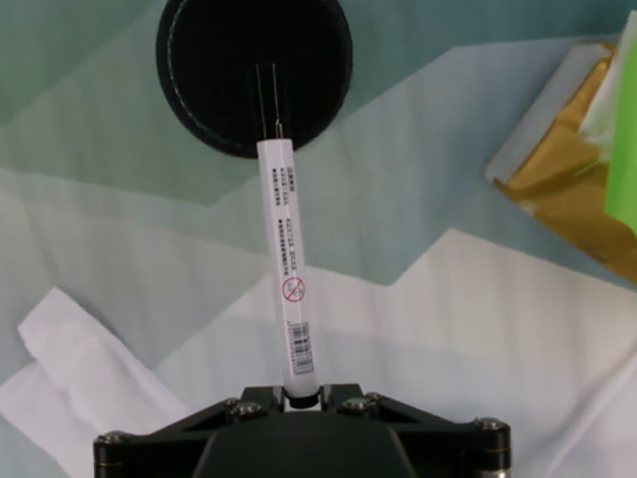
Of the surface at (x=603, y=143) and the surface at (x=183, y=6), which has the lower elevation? It's the surface at (x=603, y=143).
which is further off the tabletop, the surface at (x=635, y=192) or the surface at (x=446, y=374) It's the surface at (x=635, y=192).
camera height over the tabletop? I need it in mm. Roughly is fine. The camera is at 392 millimetres.
